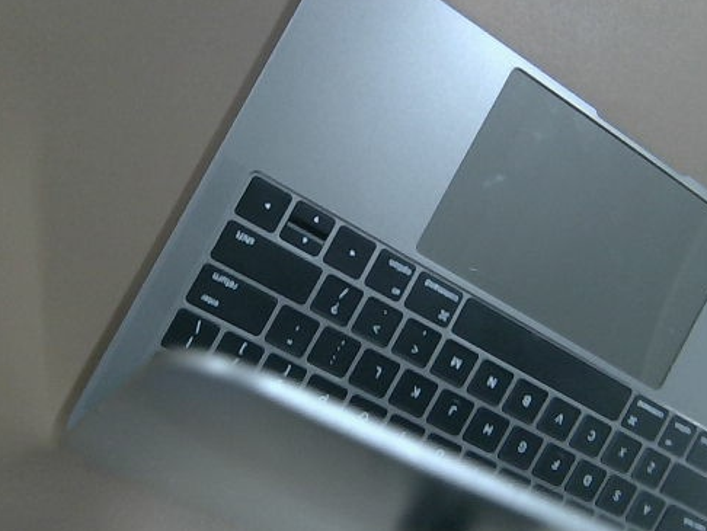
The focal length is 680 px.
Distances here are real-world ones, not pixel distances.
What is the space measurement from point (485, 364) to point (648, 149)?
4.78 inches

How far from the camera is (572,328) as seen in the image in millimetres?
297

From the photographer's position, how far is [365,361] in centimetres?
27.6

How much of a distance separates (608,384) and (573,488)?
50mm

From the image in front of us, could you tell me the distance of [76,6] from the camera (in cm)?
24.1

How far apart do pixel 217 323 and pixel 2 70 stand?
11.8 centimetres

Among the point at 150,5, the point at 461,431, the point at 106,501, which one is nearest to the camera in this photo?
the point at 150,5

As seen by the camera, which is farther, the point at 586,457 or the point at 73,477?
the point at 586,457

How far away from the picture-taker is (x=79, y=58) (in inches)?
9.58

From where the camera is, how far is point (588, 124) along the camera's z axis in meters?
0.286

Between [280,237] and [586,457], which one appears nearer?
[280,237]

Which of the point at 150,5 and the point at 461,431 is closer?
the point at 150,5

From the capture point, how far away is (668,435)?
12.48 inches

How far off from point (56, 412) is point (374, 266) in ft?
0.439

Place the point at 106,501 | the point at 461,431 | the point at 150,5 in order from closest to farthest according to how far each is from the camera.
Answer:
the point at 150,5 < the point at 106,501 < the point at 461,431

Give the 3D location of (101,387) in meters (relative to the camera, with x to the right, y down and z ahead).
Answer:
(-0.093, 0.045, 0.252)

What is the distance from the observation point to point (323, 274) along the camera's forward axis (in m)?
0.268

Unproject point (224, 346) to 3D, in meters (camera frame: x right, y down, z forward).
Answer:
(-0.050, 0.031, 0.262)

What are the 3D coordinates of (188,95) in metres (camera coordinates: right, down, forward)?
(-0.062, -0.064, 0.253)

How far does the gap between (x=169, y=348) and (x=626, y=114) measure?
21.7 centimetres

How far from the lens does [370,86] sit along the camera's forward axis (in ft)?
0.861

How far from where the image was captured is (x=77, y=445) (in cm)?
26.1

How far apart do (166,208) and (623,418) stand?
221 millimetres
